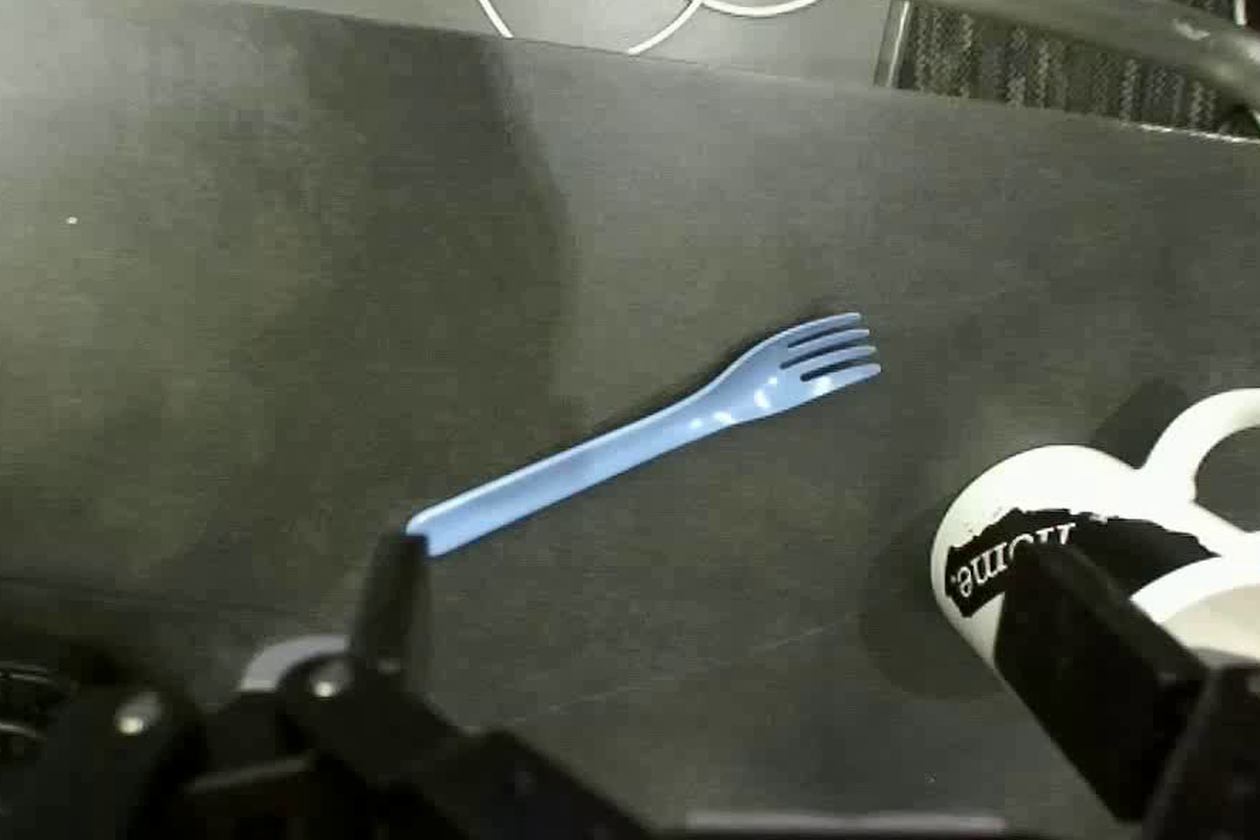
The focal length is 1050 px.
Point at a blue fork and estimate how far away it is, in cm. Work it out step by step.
Location: (807, 361)
Edge pixels: (408, 527), (866, 337)
Size in the image = √((866 − 408)² + (527 − 337)²) = 496 px
Real size ≈ 17.5 cm
Distance = focal length × real size ÷ size in the image = 1050 × 17.5 ÷ 496 = 37.0 cm
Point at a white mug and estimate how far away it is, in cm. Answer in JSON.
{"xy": [1226, 582], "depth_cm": 28.0}
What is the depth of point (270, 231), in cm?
34.1
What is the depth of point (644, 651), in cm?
40.3
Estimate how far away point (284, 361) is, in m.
0.357
